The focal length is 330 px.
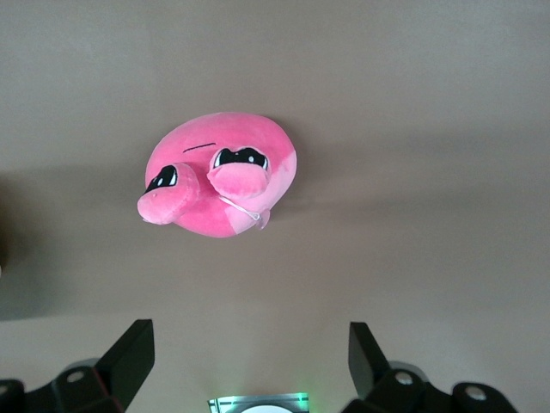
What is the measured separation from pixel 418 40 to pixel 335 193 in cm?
22.7

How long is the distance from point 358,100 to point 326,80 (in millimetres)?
52

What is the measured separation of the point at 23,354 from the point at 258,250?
48.0 cm

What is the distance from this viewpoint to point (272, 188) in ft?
1.142

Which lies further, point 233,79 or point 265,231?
point 265,231

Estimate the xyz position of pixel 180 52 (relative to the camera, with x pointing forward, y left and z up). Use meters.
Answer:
(0.425, 0.124, 0.200)

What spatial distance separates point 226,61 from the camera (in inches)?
16.92

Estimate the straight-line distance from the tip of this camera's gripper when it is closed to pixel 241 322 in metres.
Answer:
0.440

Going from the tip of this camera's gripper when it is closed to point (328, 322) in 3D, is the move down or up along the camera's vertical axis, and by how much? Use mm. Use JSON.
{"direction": "down", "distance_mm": 140}

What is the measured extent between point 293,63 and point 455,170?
281mm

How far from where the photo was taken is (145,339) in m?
0.142

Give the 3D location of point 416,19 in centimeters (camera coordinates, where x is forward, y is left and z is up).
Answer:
(41.4, -17.5, 23.7)

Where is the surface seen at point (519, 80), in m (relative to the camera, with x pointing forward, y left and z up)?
(0.441, -0.325, 0.171)

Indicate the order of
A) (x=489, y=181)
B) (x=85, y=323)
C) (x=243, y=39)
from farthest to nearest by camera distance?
(x=85, y=323) → (x=489, y=181) → (x=243, y=39)

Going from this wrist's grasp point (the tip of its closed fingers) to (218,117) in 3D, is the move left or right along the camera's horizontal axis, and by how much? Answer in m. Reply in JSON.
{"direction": "left", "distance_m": 0.055}

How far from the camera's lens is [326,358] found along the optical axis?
0.609 metres

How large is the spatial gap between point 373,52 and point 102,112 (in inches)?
14.57

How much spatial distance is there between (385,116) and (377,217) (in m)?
0.150

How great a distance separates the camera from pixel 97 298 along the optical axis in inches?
21.97

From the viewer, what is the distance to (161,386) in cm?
63.1

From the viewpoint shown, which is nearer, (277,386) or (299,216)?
(299,216)

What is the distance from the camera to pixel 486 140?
470 mm

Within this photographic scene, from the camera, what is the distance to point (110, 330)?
58.3cm

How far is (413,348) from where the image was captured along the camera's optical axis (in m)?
0.602

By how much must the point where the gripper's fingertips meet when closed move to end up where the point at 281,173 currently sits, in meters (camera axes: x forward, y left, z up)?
(0.207, -0.016, 0.098)

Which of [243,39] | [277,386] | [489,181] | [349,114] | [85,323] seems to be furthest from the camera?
[277,386]

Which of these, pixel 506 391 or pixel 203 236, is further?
pixel 506 391
